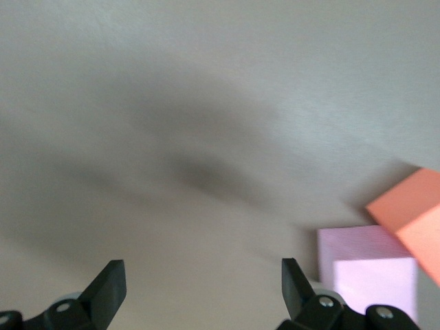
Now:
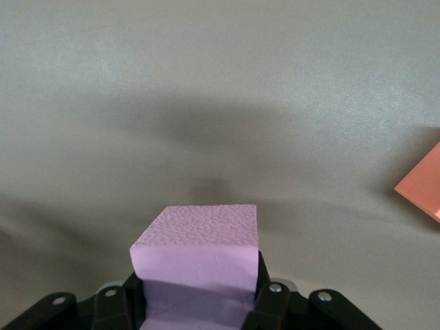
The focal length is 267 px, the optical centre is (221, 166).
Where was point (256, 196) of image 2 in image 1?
[253, 161]
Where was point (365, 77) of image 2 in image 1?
[376, 86]
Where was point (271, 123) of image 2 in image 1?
[287, 100]
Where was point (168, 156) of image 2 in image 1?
[183, 102]
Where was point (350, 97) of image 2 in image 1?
[359, 99]
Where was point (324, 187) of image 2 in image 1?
[313, 169]
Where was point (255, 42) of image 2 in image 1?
[296, 24]
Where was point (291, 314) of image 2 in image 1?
on the gripper
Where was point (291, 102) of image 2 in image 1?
[309, 87]
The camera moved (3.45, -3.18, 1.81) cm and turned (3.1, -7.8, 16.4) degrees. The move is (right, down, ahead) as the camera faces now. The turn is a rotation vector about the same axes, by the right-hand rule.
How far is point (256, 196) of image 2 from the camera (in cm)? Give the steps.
Same point in image 1: (253, 161)
Lens distortion: small
Without the rotation = (253, 161) rotated by (-3.1, 7.8, -16.4) degrees = (289, 161)
Shift in y = 161 - 196 = -35 px
Pixels from centre = 161 - 166 = -5 px
Depth = (focal length * move down - pixels from centre * move ahead) / shift = (267 * (-3.18) - (-5) * 1.81) / (-35) = (-849.06 - (-9.05)) / (-35) = -840.01 / (-35) = 24.0 cm
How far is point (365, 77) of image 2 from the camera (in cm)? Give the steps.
Same point in image 1: (376, 86)
Lens distortion: small
Without the rotation = (376, 86) rotated by (-3.1, 7.8, -16.4) degrees = (395, 47)
Shift in x = 395 - 365 = 30 px
Pixels from centre = 395 - 221 = 174 px
Depth = (focal length * move right - pixels from centre * move ahead) / shift = (267 * 3.45 - 174 * 1.81) / 30 = (921.15 - 314.94) / 30 = 606.21 / 30 = 20.2 cm
